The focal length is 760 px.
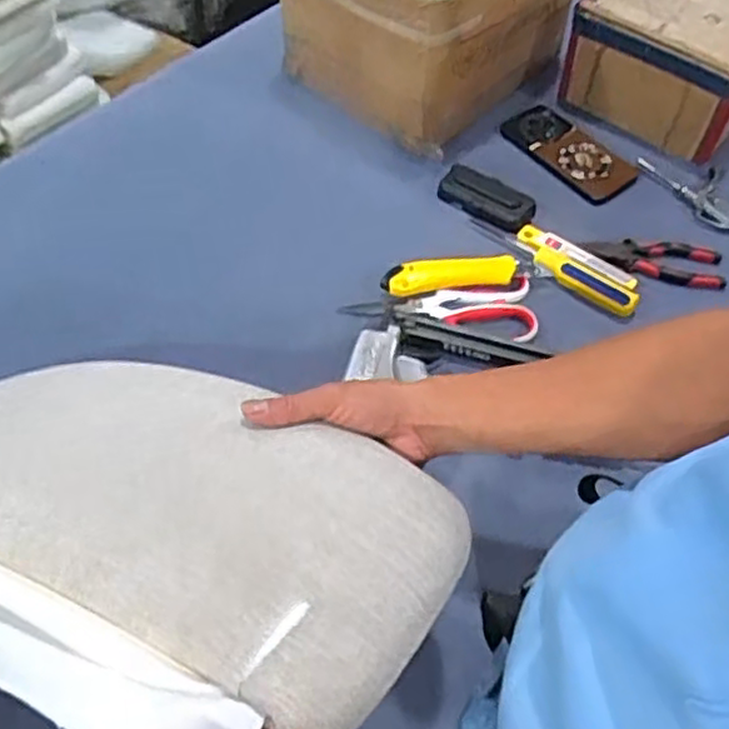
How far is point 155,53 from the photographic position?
6.893 ft

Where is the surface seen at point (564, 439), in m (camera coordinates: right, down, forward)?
(0.128, 0.047, 0.482)

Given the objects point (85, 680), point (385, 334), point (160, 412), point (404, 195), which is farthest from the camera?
point (404, 195)

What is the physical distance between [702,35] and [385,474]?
66.8 centimetres

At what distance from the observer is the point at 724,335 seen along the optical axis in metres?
0.421

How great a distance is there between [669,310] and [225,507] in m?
0.508

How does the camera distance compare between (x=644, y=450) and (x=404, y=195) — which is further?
(x=404, y=195)

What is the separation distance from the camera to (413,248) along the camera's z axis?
81.9 cm

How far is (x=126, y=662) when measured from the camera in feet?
1.358

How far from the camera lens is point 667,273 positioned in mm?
784

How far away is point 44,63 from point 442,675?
1.293 metres

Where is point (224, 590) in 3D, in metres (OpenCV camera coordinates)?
(-0.071, 0.115, 0.407)

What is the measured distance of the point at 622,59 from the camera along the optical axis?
864 mm

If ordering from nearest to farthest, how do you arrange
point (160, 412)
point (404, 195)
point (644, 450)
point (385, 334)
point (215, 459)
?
1. point (644, 450)
2. point (215, 459)
3. point (160, 412)
4. point (385, 334)
5. point (404, 195)

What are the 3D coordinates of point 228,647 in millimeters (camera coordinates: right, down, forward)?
(-65, 137, 389)

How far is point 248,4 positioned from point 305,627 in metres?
2.528

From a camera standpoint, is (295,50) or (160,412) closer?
(160,412)

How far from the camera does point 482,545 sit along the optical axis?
0.633 m

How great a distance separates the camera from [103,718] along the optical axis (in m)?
0.396

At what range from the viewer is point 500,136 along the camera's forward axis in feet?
2.967

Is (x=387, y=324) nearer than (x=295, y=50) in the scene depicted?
Yes

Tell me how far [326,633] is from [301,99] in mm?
739

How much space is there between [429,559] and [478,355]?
11.93 inches
